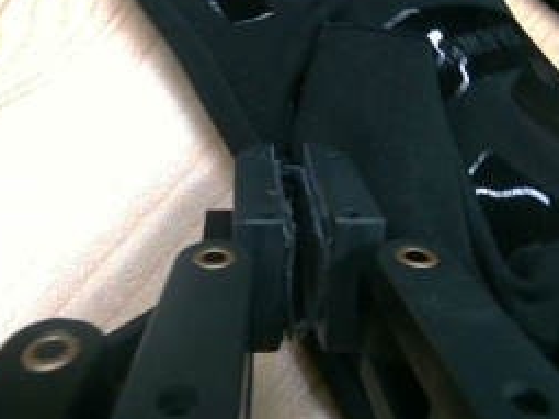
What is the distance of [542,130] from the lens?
12.6 centimetres

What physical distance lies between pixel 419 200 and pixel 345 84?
0.035 m

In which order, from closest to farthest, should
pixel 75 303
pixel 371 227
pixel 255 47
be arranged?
pixel 371 227, pixel 75 303, pixel 255 47

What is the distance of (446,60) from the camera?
131 mm

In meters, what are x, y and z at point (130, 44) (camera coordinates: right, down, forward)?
(-0.039, -0.043, 0.121)

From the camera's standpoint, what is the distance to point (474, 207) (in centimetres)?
11.2

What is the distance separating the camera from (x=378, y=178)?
0.109m

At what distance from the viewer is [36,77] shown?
0.113 metres

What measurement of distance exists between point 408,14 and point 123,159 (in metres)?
0.089

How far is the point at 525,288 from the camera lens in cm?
10.6

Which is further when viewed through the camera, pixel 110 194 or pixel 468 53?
pixel 468 53

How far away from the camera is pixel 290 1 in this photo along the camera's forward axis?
13.0 centimetres

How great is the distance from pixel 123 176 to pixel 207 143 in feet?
0.070

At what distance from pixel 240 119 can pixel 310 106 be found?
0.018m

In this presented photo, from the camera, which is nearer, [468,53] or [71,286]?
[71,286]

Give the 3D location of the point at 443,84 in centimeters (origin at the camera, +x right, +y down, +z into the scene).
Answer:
(4.4, -3.3, 12.7)

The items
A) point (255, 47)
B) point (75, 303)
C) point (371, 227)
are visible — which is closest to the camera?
point (371, 227)

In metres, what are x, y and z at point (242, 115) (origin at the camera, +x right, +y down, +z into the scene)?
(-0.009, -0.022, 0.110)

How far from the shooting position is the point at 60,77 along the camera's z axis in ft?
0.373

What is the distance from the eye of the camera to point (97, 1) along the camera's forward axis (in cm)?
12.3

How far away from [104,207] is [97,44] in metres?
0.045

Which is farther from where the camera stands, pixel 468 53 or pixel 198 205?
pixel 468 53
